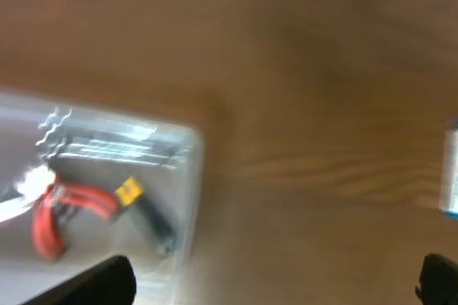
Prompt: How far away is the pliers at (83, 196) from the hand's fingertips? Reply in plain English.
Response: That's about 35.0 cm.

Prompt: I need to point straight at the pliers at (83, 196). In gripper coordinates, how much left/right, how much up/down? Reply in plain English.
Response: Move the gripper 22.7 cm to the left and 11.1 cm down.

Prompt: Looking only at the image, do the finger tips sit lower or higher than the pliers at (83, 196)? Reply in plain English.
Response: In the image, the finger tips appear lower than the pliers at (83, 196).

